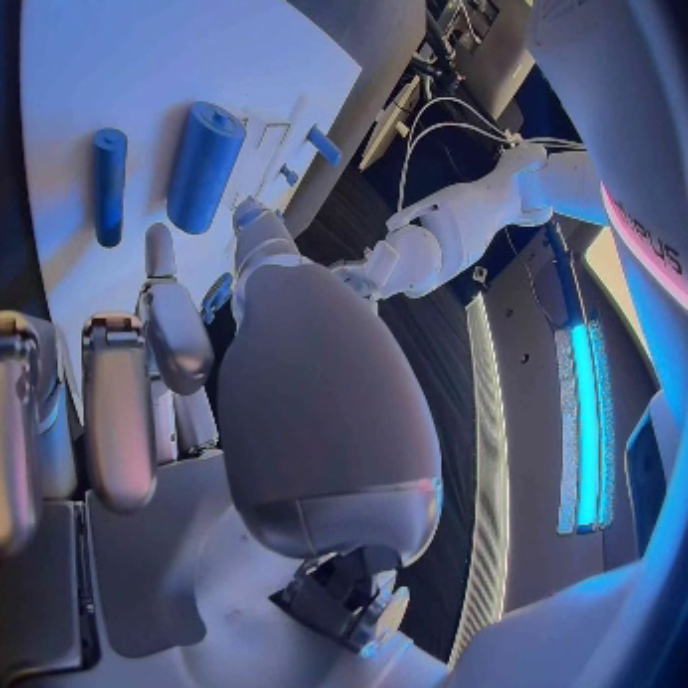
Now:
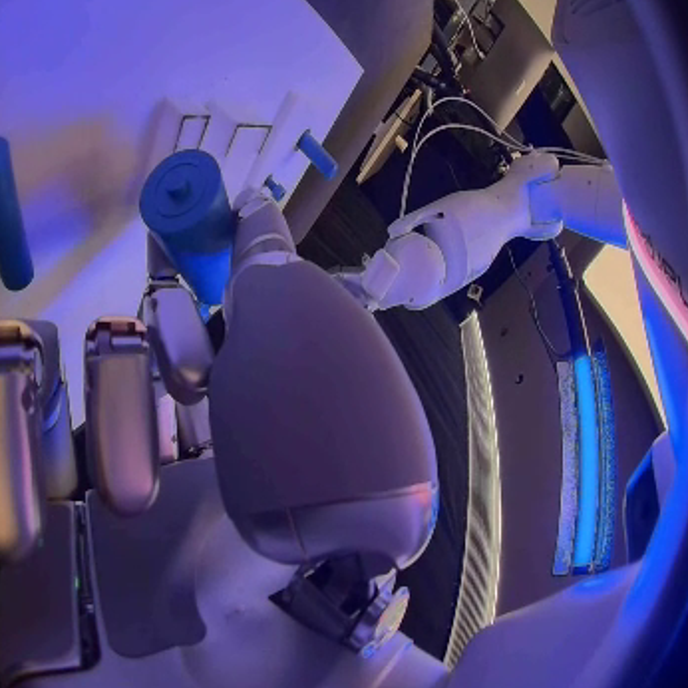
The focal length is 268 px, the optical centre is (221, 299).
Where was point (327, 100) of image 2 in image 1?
[331, 97]
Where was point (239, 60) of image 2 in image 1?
[265, 74]
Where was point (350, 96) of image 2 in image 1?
[352, 91]
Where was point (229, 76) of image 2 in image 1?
[257, 87]
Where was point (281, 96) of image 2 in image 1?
[295, 99]
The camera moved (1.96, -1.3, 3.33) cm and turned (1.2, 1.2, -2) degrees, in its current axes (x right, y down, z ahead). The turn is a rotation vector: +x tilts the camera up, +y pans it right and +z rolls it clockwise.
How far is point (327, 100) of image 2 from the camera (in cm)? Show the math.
In image 1: (331, 97)
Lens distortion: too large to triangulate
Depth ≈ 22.3 cm
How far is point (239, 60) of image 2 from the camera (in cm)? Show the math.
In image 1: (265, 74)
Lens distortion: too large to triangulate
Depth ≈ 11.5 cm
